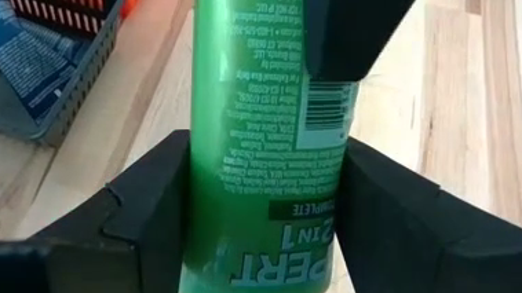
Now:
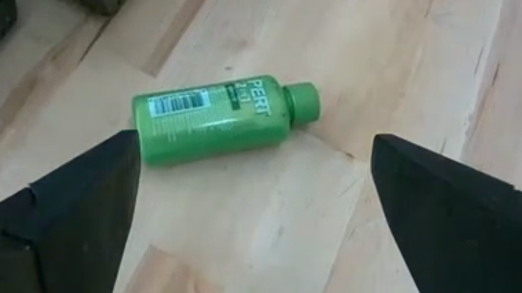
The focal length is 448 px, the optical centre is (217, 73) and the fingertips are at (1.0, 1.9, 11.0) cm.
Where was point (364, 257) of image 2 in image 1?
out of view
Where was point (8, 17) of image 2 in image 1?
out of view
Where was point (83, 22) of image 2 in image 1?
[32, 157]
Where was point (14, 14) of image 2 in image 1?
out of view
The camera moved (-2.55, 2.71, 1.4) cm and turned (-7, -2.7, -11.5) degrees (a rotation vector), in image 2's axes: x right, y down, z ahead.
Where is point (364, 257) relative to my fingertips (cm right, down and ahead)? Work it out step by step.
Same point in image 1: out of view, so can't triangulate
Depth ≈ 22.8 cm
Right of the camera ≈ 7.6 cm
Down from the camera ≈ 9.5 cm
Offset = (right, down, depth) - fingertips = (7.6, 9.5, 22.8) - (1.0, 1.9, 11.0) = (6.6, 7.6, 11.8) cm
Between the fingers? no
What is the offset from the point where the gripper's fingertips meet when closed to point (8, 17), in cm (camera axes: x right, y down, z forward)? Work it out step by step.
Same point in image 1: out of view, so can't triangulate
Depth ≈ 25.3 cm
Right of the camera = (x - centre x) × depth / focal length = (8 - 217) × 25.3 / 448 = -11.8 cm
Down from the camera = (y - centre y) × depth / focal length = (17 - 73) × 25.3 / 448 = -3.2 cm
Offset = (right, down, depth) - fingertips = (-11.8, -3.2, 25.3) - (1.0, 1.9, 11.0) = (-12.8, -5.1, 14.3) cm
Between the fingers? no
